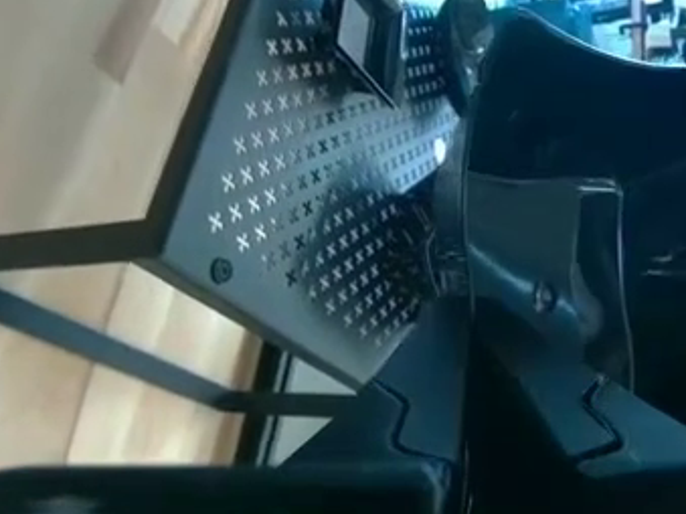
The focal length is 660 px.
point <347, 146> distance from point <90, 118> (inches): 6.1
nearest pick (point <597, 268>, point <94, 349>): point <597, 268>
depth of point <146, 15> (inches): 16.2
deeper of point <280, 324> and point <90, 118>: point <90, 118>
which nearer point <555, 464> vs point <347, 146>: point <555, 464>
